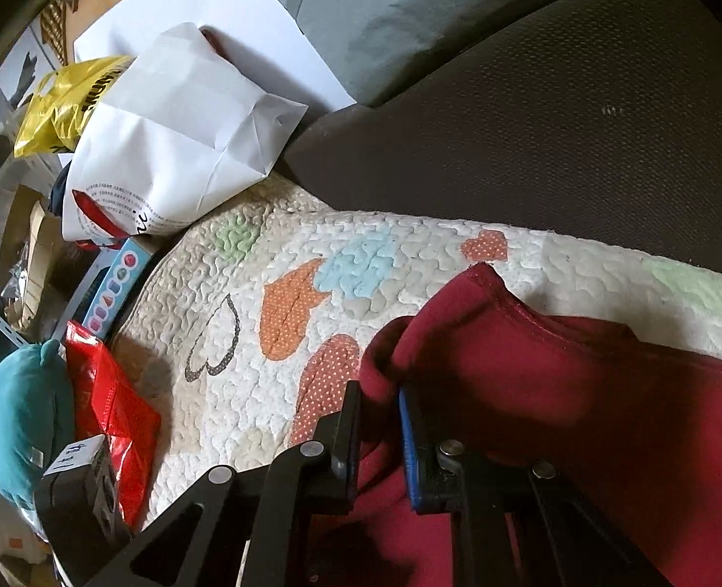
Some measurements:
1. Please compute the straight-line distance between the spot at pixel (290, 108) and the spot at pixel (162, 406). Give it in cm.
Roughly 44.1 cm
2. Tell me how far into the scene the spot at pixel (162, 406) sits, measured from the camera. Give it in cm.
Roughly 28.3 cm
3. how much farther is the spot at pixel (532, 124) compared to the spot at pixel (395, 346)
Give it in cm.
Roughly 3.6 cm
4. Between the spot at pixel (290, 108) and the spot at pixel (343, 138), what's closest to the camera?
The spot at pixel (343, 138)
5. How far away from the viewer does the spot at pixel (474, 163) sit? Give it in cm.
Roughly 22.4 cm
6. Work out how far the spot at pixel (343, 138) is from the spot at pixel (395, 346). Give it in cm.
Roughly 26.8 cm
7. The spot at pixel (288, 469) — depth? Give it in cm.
Roughly 6.2 cm
